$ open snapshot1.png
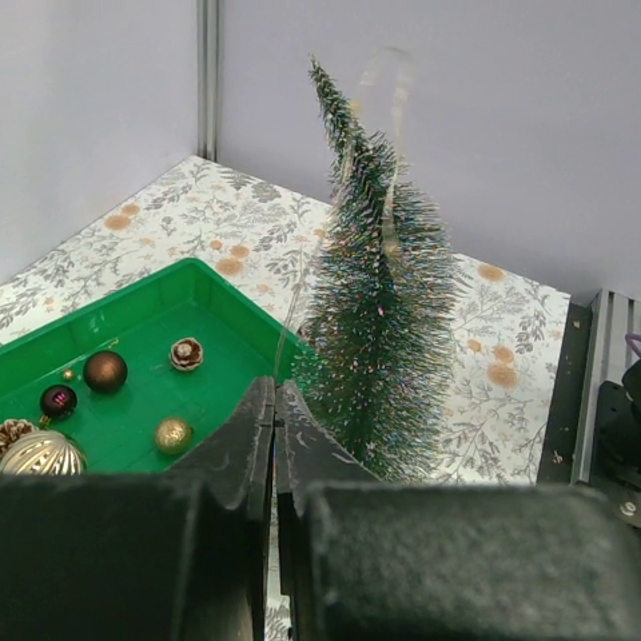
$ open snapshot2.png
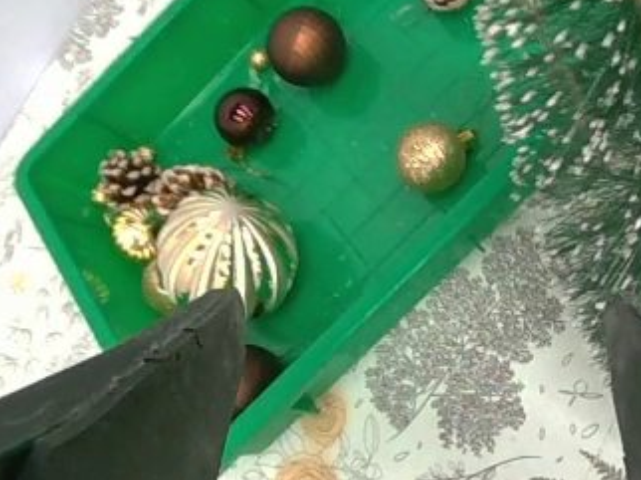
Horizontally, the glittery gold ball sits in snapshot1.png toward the left.
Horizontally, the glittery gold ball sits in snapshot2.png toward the right.
